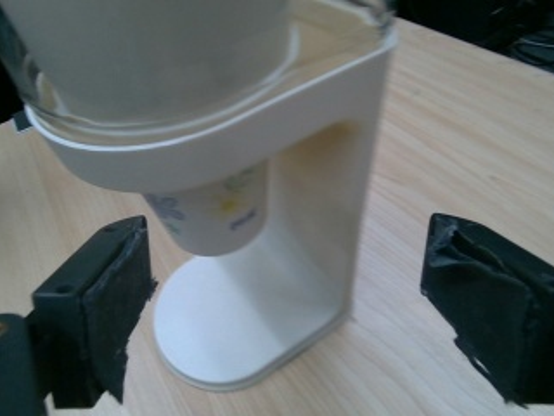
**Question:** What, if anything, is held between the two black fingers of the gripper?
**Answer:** The gripper is not holding anything between its fingers.

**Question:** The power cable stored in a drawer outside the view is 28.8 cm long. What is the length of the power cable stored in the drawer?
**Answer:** The power cable stored in the drawer is 28.8 cm long.

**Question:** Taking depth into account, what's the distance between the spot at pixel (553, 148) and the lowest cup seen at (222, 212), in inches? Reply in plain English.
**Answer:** approx 13.4 inches

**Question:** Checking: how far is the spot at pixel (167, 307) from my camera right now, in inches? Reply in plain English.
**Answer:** Looks like 10.2 inches.

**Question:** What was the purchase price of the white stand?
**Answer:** The price of the white stand cannot be determined from the photo.

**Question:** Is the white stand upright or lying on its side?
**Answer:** The white stand is upright.

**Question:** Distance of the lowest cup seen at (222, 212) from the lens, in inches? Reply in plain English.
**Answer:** Maybe 6.0 inches.

